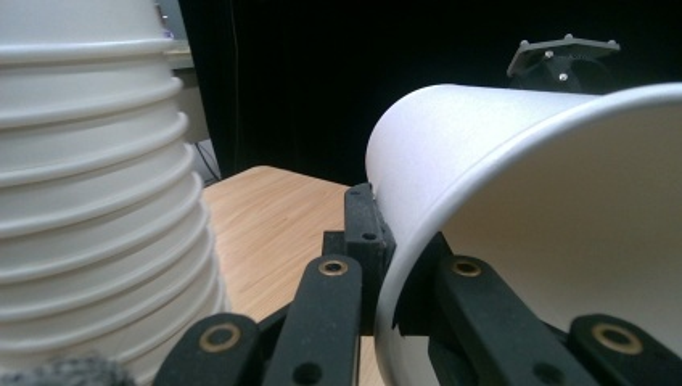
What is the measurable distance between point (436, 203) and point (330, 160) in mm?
1302

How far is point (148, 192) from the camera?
4.44 inches

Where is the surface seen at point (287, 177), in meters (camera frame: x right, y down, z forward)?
(-0.091, -0.025, 0.609)

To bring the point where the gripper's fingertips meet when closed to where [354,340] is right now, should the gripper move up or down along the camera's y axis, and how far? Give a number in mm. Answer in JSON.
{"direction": "down", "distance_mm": 17}

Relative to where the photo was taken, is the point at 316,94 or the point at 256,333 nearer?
the point at 256,333

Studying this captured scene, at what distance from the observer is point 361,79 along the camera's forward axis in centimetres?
113.9

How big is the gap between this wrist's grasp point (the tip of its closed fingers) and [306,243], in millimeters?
324

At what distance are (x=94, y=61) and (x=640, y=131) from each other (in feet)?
0.492

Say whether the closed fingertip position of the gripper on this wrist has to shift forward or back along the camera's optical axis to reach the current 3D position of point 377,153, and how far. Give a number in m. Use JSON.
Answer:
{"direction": "forward", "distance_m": 0.048}

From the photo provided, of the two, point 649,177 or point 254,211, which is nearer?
point 649,177

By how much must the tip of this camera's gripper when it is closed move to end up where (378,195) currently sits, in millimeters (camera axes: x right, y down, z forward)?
(2, -6, 2)

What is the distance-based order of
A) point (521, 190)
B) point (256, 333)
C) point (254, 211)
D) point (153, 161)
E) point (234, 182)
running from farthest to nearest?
point (234, 182), point (254, 211), point (521, 190), point (153, 161), point (256, 333)

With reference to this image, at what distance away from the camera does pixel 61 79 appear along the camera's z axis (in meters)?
0.092

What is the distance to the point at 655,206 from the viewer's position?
0.341 feet

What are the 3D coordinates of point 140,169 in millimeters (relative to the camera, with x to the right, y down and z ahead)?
(-64, -7, 111)

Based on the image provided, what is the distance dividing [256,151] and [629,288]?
1.441 m

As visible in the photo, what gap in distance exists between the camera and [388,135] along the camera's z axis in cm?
15.2

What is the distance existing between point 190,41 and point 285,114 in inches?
17.01

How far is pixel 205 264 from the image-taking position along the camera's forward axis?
0.145 m

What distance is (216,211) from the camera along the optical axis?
0.502 meters

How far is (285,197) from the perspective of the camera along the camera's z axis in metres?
0.544

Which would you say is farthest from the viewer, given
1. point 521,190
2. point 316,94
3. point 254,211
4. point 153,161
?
point 316,94

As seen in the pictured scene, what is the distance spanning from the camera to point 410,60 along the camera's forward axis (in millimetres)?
999

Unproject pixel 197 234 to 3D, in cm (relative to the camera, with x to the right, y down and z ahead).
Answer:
(-5.6, 1.7, 13.7)

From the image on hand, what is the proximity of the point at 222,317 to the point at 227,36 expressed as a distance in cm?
139.6

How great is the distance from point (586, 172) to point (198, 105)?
166.6 centimetres

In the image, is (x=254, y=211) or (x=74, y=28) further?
(x=254, y=211)
